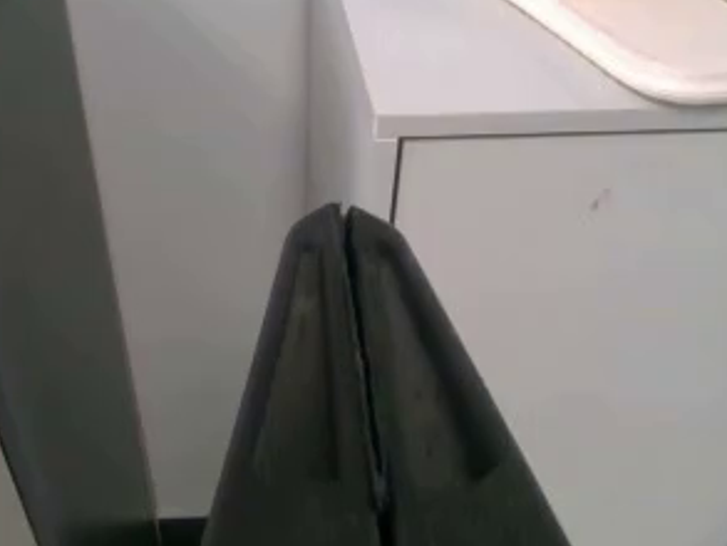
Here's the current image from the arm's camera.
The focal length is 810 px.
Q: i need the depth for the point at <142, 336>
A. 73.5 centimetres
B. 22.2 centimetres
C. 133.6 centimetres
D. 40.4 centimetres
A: A
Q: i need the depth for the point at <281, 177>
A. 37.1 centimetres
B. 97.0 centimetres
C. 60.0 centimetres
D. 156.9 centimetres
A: C
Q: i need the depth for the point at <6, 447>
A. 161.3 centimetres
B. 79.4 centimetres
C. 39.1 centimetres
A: C
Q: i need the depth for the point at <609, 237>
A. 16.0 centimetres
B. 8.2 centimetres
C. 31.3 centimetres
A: C
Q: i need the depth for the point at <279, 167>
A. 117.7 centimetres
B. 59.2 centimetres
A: B
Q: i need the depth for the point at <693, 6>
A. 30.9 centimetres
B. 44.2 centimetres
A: A
